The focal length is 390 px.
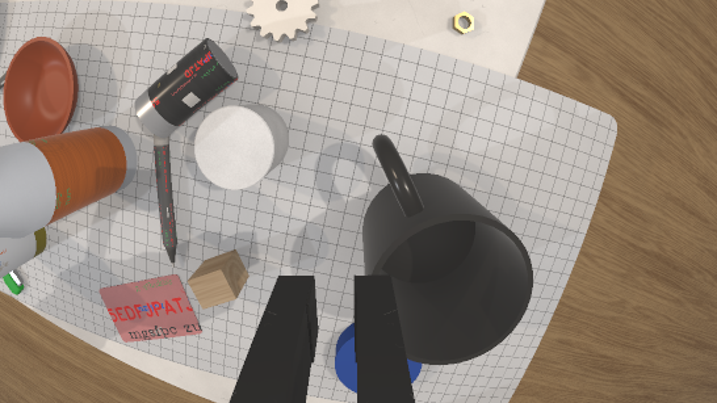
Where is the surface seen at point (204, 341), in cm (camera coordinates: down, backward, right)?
(11.4, -28.5, -12.5)

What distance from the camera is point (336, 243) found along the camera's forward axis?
0.264 m

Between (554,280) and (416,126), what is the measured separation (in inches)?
6.41

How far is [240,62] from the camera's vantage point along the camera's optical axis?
0.761ft

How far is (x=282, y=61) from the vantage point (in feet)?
0.763

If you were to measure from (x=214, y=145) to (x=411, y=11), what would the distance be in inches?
5.73

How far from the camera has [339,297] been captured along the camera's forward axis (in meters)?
0.275

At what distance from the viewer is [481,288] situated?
0.224m

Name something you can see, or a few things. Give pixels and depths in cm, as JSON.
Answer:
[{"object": "pen", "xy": [166, 196], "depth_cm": 24.4}, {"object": "battery", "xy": [185, 88], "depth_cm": 20.5}, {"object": "bottle", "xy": [37, 184], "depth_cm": 14.5}, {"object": "mug", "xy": [444, 264], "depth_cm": 26.5}, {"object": "gear", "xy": [275, 0], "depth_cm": 21.3}, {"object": "nut", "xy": [468, 19], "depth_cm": 22.3}]

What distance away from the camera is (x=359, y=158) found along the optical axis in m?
0.249

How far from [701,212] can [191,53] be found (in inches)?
68.78

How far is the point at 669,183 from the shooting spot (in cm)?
110.2

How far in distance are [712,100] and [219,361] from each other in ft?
5.645

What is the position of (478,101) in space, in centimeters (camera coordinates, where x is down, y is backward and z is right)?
(-6.5, -24.0, 7.8)

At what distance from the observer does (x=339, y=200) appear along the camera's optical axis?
256 millimetres
